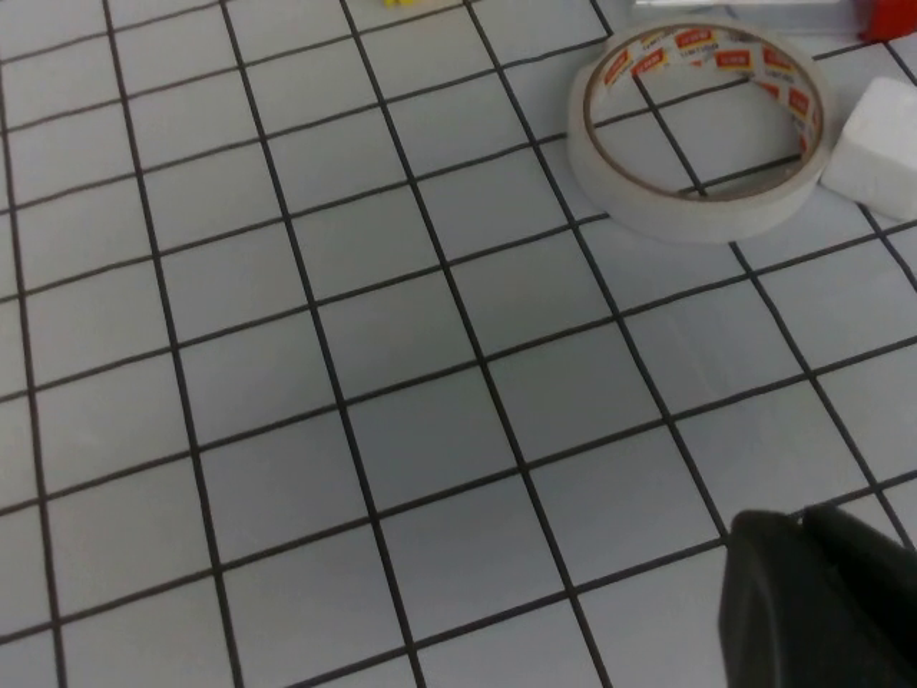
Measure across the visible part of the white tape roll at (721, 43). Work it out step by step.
Physical size ≈ 10.2 cm
Edge pixels: (569, 129), (837, 129)
Apparent size = 837 − 569 = 268 px
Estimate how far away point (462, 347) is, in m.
0.320
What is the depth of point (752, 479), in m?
0.290
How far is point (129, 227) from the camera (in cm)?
35.4
